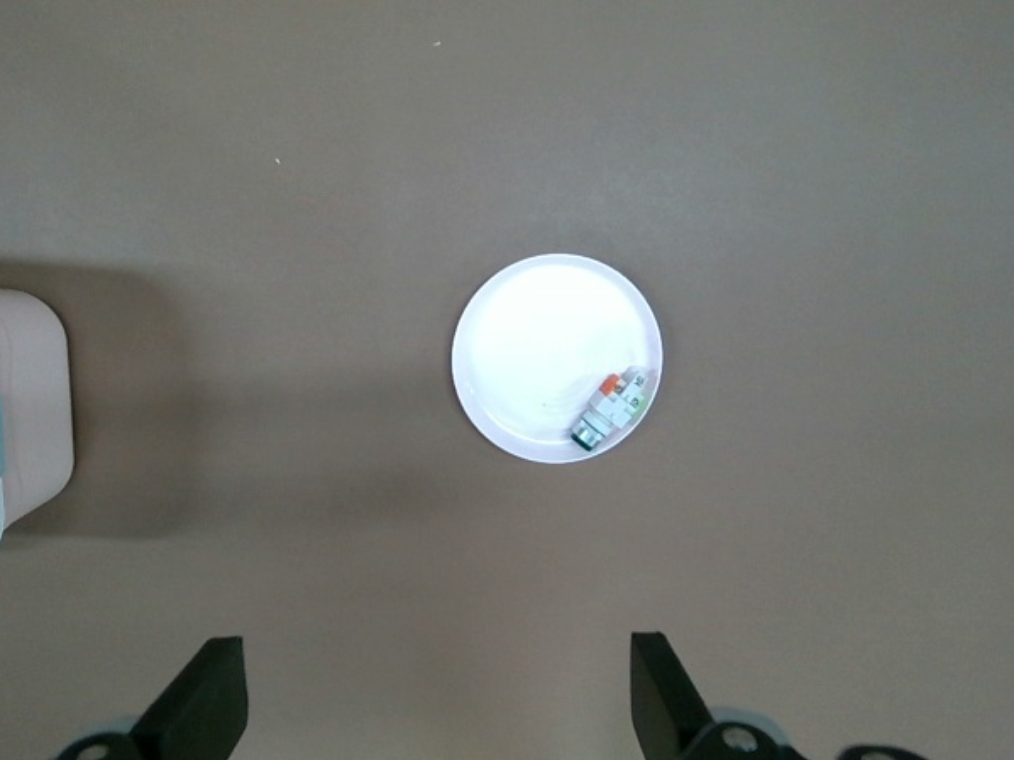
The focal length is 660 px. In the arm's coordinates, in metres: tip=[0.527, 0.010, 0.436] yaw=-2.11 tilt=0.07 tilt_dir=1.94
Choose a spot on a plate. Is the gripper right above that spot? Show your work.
Plate: at (527, 337)
Spot straight below the gripper: (485, 391)
Error right in the picture ≈ 0.038 m
Error up in the picture ≈ 0.048 m
Picture right, in the arm's axes = (cos(yaw), sin(yaw)) = (cos(-2.11), sin(-2.11)) = (-0.513, -0.858)
Picture up, in the arm's axes = (-sin(yaw), cos(yaw)) = (0.858, -0.513)
Move = error right · picture right + error up · picture up = 0.038 · (-0.513, -0.858) + 0.048 · (0.858, -0.513) = (0.022, -0.057) m
Goal = tip + move = (0.527, 0.010) + (0.022, -0.057) = (0.549, -0.047) m
Distance to move = √(0.022² + (-0.057)²) = 0.061 m
Lined up (within 0.02 m)? 0.061 ≥ 0.02, so no
